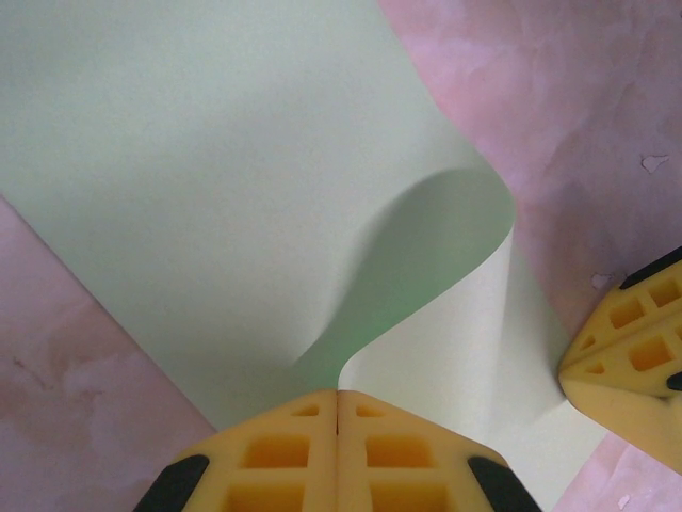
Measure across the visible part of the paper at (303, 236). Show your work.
Actual size ≈ 9.7 cm
Opposite edges: (159, 366), (440, 114)
Size in the image = sqrt((440 - 159)^2 + (366 - 114)^2) = 377 px
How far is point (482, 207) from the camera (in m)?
0.124
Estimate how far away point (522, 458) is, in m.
0.130
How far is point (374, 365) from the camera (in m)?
0.110
